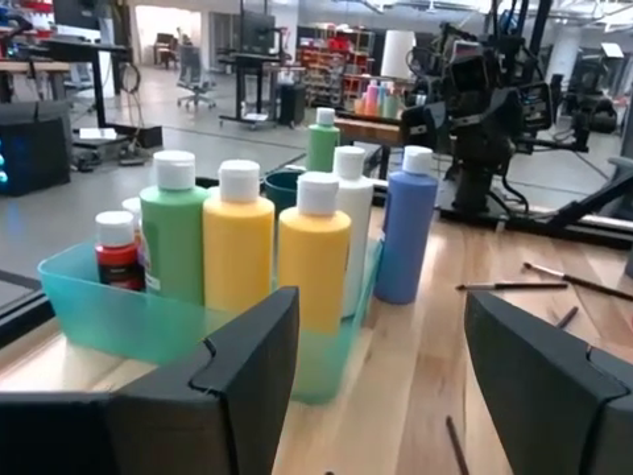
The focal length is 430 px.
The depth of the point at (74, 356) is 0.367 m.
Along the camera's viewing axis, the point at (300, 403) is 0.329 m out.
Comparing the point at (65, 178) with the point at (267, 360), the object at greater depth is the point at (65, 178).
